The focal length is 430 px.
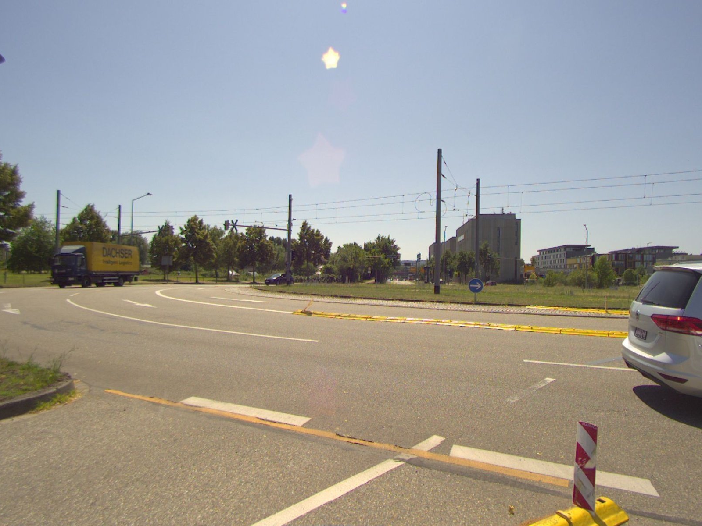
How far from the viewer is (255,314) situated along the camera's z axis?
12458 millimetres

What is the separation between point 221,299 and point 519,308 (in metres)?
11.6

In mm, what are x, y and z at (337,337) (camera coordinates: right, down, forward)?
(-290, 1441, 8700)

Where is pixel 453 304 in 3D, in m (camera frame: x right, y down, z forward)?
(3.83, 1.51, 16.27)

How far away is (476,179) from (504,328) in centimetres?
2627

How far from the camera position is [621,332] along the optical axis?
478 cm

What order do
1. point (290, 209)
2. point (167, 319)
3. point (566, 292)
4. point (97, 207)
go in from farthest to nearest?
point (97, 207), point (290, 209), point (167, 319), point (566, 292)

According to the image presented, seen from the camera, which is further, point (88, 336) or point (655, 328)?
point (88, 336)

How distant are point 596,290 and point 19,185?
41.3 metres

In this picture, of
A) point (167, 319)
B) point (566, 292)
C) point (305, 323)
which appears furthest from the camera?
point (167, 319)

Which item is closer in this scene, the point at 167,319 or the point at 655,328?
the point at 655,328

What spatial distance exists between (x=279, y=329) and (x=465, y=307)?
322 inches

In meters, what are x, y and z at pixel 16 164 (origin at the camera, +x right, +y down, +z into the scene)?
(-26.72, -7.59, 33.70)

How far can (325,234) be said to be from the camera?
245 ft

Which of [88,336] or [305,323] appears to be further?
[305,323]

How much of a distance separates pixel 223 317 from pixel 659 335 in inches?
389

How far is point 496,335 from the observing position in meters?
9.50

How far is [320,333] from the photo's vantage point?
918cm

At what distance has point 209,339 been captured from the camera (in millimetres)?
8428

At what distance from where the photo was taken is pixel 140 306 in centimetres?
1441

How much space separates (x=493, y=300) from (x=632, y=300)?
1312cm

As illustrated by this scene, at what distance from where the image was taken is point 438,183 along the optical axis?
89.0 feet

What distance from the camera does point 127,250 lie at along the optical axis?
40.0 m
